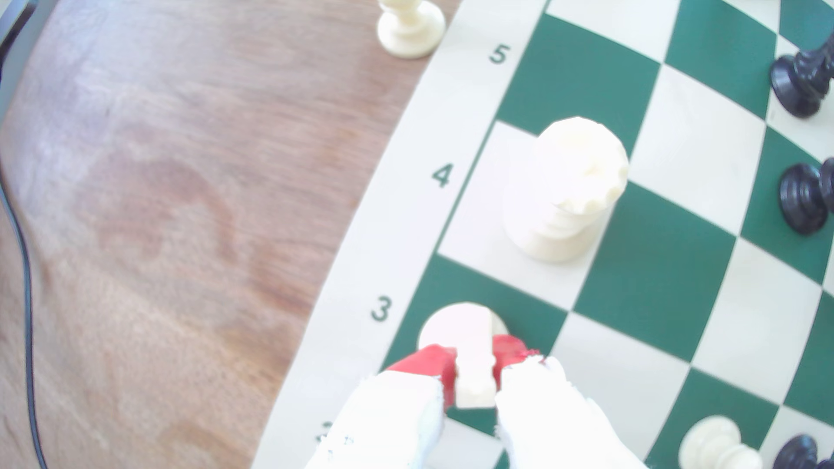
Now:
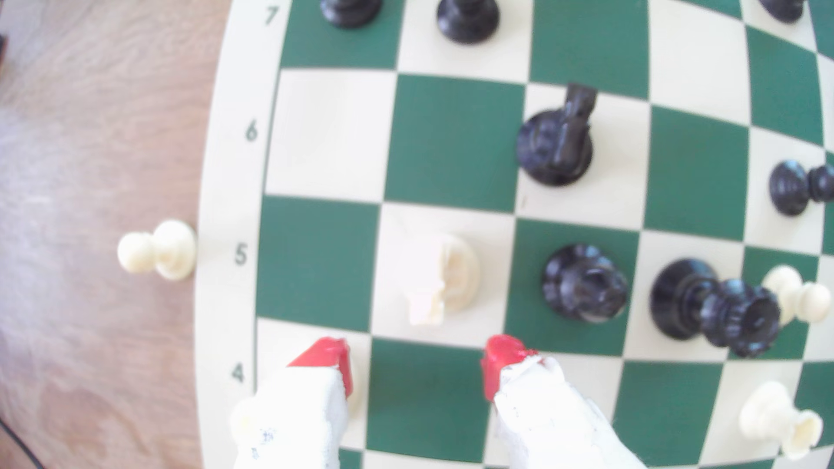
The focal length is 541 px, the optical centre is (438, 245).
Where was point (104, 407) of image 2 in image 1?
[196, 194]
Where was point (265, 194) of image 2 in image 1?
[546, 12]
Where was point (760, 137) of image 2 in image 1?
out of view
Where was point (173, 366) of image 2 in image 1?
[345, 155]
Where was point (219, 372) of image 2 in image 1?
[414, 174]
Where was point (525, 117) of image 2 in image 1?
[778, 53]
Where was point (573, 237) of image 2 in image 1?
[802, 161]
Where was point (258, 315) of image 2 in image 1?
[499, 121]
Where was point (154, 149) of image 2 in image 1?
out of view
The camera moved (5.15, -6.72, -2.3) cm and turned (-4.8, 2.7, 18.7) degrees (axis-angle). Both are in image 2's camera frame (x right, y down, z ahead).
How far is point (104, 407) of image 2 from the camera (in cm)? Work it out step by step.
Match in image 1: (196, 194)
Lens distortion: too large to triangulate
Depth by eye ≈ 16.3 cm
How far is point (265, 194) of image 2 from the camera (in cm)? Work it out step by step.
Match in image 1: (546, 12)
Lens distortion: too large to triangulate
Depth by eye ≈ 15.3 cm
